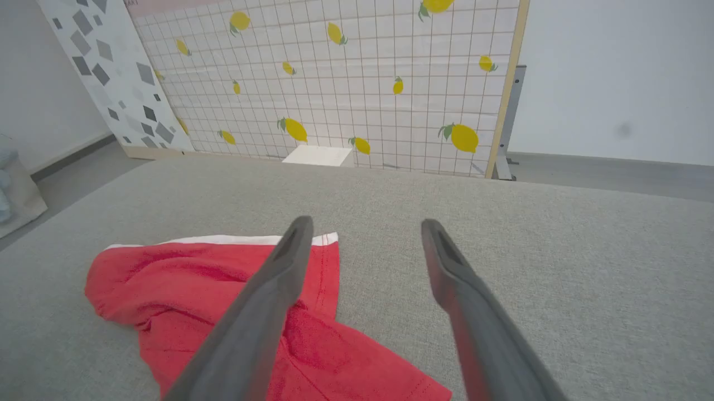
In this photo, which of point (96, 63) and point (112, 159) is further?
point (112, 159)

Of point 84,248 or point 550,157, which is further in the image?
point 550,157

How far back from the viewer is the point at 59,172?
1.509 m

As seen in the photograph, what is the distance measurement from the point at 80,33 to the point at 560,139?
6.108ft

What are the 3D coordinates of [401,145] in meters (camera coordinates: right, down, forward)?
(0.149, -0.176, 0.906)

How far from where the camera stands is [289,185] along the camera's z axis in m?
0.410

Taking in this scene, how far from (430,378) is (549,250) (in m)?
0.179

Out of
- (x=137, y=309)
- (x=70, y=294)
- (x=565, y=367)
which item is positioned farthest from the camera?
(x=70, y=294)

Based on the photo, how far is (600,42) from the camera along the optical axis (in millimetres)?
691

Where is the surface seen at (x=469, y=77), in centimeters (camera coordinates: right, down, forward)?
(29.8, -32.1, 72.5)

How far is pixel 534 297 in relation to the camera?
22.5cm

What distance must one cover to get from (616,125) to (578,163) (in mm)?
153

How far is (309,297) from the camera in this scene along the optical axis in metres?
0.239

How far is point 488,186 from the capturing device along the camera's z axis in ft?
1.205

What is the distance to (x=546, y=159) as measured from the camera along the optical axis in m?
0.948

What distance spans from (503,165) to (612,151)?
330mm

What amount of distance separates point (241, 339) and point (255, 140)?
1.146m

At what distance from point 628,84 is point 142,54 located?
1.612 m

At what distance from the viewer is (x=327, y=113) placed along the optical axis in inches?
36.51

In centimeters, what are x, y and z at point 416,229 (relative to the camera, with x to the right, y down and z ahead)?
(6.7, 3.4, 30.5)

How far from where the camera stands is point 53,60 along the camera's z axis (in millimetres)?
1429

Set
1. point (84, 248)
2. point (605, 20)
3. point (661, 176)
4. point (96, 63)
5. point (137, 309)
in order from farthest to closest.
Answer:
1. point (96, 63)
2. point (661, 176)
3. point (605, 20)
4. point (84, 248)
5. point (137, 309)

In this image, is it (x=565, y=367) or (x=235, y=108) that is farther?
(x=235, y=108)
